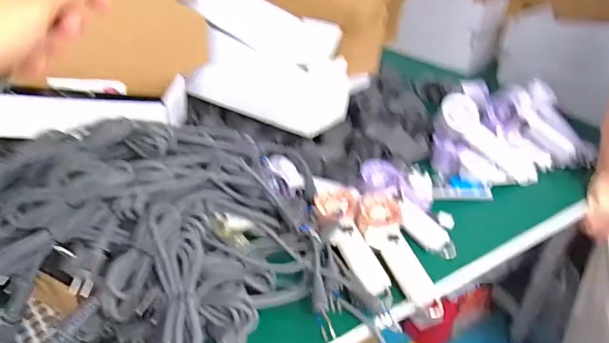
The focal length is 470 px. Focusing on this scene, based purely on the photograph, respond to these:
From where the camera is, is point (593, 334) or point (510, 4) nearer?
point (593, 334)

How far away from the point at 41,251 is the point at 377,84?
862mm

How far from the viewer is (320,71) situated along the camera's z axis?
3.019 ft

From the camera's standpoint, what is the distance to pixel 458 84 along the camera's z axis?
1.10 metres

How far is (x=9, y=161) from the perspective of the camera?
602 millimetres

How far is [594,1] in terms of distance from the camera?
1093 millimetres

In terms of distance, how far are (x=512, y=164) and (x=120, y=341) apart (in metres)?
0.71

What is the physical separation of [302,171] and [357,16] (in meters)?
0.29

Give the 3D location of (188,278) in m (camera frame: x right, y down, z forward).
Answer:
(-0.128, 0.118, 0.517)

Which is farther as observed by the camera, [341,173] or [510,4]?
[510,4]

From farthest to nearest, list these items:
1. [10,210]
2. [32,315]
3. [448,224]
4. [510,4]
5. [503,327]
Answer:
[503,327] > [510,4] > [448,224] > [32,315] > [10,210]

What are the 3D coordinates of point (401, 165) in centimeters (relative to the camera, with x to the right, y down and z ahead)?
(17.6, -1.1, 85.8)

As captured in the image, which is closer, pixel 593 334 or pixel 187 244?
pixel 187 244

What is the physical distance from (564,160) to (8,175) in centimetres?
91.9

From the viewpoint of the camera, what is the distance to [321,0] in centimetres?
86.2

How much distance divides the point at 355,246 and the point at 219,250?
0.20m

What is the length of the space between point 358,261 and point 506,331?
981mm

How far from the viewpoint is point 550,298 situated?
1288mm

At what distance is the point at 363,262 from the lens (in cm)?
66.8

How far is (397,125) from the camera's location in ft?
3.04

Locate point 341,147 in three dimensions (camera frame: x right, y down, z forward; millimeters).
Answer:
(72, -48, 923)

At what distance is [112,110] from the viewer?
2.892ft

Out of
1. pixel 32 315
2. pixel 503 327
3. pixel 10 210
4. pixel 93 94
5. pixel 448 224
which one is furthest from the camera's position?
pixel 503 327
